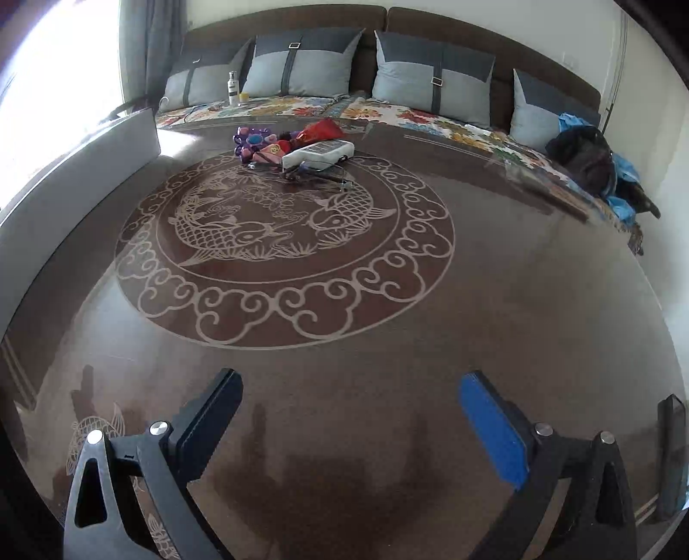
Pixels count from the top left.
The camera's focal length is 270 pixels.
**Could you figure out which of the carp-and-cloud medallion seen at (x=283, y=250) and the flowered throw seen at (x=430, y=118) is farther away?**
Probably the flowered throw.

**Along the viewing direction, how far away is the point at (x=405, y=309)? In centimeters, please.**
I'd estimate 17.4 cm.

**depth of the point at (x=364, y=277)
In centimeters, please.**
Roughly 18.9 cm from the viewpoint.

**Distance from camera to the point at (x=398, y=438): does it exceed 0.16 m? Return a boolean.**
false

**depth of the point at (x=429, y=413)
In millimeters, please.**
Maybe 131 mm.

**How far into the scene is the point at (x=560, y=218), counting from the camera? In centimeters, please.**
It's roughly 30.5 cm from the lens.

